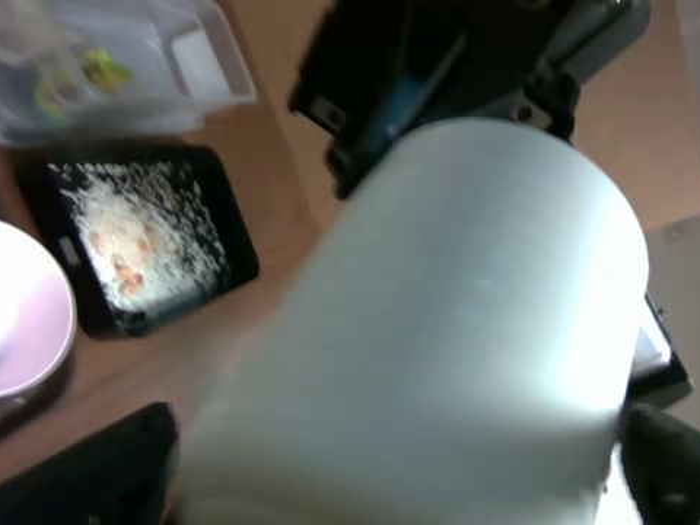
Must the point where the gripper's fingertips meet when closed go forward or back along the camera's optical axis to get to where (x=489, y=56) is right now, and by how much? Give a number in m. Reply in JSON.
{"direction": "forward", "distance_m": 0.055}

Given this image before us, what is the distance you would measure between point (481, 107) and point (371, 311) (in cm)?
9.0

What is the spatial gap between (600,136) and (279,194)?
0.618m

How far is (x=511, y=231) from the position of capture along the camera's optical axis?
0.088 m

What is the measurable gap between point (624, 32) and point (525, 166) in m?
0.188

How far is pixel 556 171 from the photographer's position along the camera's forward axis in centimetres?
9.6

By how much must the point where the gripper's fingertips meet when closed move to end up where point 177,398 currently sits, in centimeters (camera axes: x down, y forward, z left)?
(10.9, 42.0, 18.8)

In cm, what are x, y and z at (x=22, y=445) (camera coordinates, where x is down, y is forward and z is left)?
(13.3, 36.5, 23.6)

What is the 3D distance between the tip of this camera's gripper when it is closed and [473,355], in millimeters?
30

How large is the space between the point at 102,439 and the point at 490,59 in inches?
5.71

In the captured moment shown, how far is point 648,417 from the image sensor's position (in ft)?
0.268

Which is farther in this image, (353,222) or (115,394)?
(115,394)

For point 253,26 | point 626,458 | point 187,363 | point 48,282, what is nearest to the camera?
point 626,458

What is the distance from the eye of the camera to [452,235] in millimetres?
86

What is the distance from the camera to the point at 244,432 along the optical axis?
0.240 feet

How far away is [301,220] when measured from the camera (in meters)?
0.954

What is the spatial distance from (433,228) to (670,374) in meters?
0.380

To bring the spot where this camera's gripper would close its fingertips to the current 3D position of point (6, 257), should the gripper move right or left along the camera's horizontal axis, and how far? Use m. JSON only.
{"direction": "left", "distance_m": 0.251}

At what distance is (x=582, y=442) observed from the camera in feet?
0.253

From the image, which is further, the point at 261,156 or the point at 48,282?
the point at 261,156

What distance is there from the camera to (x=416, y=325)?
0.251 ft

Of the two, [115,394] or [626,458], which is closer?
[626,458]

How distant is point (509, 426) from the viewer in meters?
0.072

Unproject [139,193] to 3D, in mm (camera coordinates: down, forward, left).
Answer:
(-77, 550, 233)

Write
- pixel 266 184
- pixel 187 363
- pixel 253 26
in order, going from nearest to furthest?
pixel 187 363 → pixel 266 184 → pixel 253 26

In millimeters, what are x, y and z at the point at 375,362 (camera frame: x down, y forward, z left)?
(16, 75, -4)

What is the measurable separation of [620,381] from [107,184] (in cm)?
52.8
